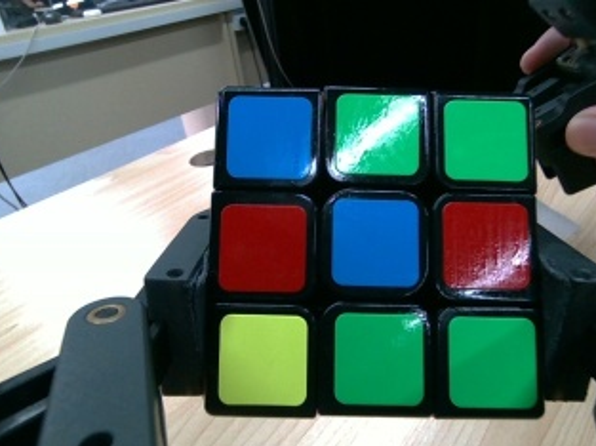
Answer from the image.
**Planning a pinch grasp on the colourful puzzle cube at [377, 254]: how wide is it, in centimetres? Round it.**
6

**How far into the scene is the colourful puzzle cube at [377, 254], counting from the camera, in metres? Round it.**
0.08

